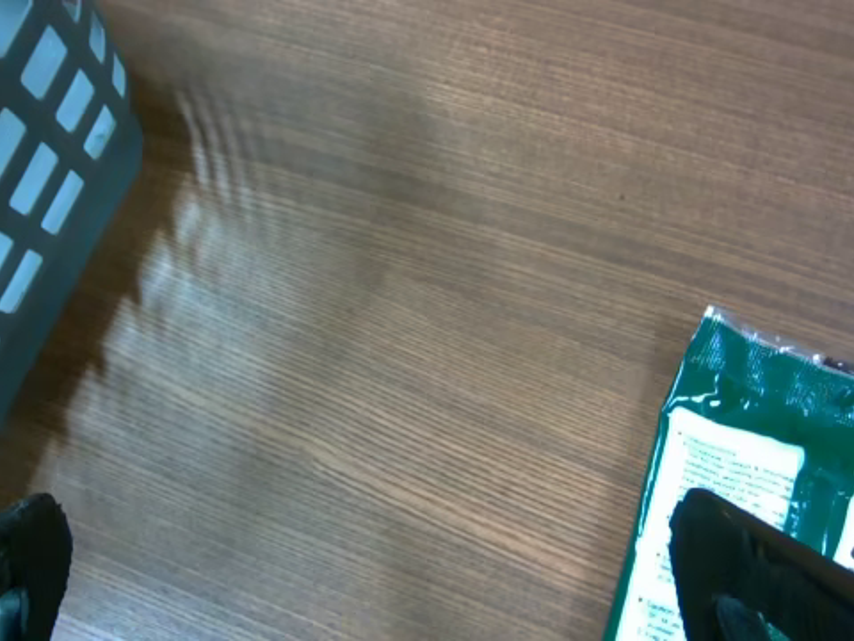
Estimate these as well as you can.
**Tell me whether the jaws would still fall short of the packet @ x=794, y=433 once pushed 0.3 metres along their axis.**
No.

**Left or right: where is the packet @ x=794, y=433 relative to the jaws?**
right

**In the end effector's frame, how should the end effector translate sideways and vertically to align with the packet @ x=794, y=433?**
0.173 metres to the right, 0.071 metres down.

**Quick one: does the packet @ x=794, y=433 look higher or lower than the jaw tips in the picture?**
Higher.

